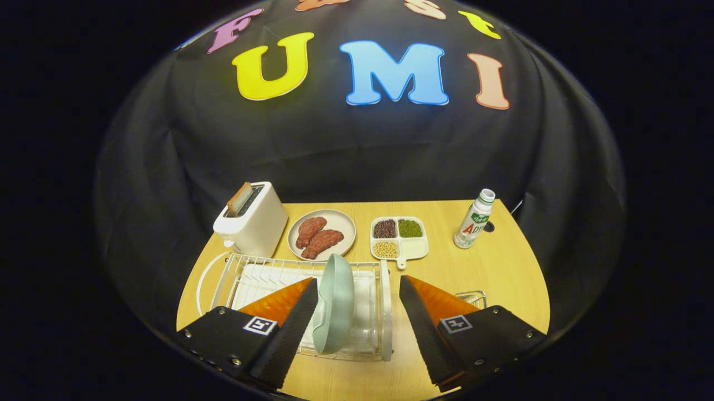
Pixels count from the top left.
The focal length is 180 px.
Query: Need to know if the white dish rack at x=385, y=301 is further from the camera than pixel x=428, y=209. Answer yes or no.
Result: no
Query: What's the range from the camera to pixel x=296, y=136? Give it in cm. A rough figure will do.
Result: About 54cm from the camera.
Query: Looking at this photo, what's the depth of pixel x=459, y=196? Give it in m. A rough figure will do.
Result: Around 0.73m.
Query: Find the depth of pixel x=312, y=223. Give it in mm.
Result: 542mm or so.
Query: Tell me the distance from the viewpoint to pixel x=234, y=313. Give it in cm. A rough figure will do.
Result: Approximately 6cm.
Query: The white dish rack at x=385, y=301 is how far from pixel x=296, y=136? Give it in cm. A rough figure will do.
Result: Approximately 59cm.
